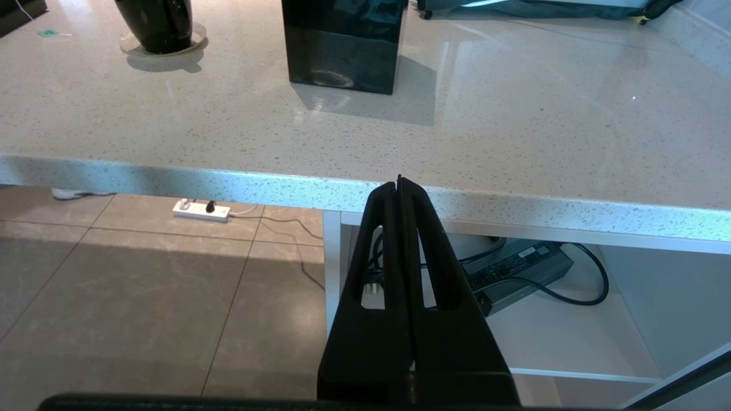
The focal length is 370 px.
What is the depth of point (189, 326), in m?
1.011
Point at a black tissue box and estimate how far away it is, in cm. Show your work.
Position in the image: (341, 32)
Edges: (286, 47), (398, 47)
Size in pixels = 398 − 286 = 112 px
Physical size ≈ 12.2 cm
Distance from the camera = focal length × physical size ÷ size in pixels = 370 × 12.2 ÷ 112 = 40.3 cm
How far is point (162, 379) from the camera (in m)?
0.918
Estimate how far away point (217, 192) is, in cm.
31.8
